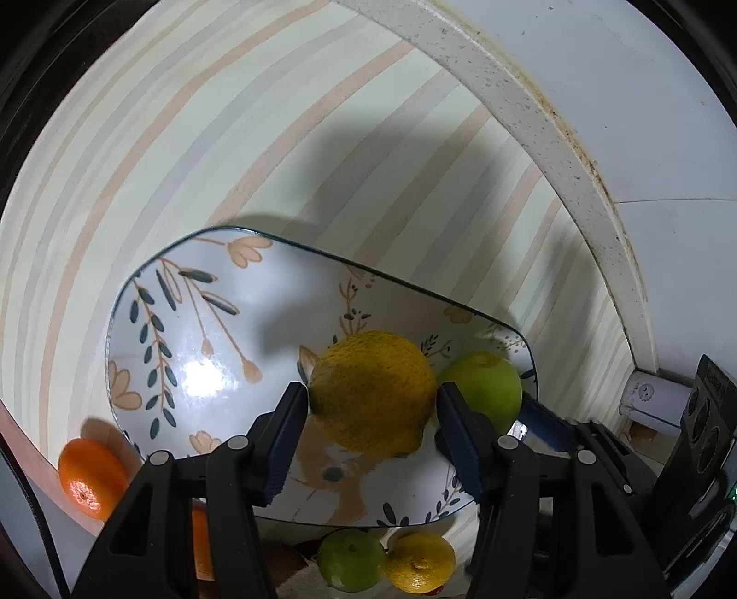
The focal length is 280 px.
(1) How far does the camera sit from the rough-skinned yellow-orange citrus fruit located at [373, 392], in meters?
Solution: 0.104 m or so.
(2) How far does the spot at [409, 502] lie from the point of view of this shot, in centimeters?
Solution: Approximately 17.4 cm.
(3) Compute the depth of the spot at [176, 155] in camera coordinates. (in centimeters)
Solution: Somewhere near 11.6 cm.
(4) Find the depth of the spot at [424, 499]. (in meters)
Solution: About 0.178 m from the camera.
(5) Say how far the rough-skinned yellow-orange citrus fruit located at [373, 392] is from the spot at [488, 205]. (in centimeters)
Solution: Best guess: 15.2 cm.
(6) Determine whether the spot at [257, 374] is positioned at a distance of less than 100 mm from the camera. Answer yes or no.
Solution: No
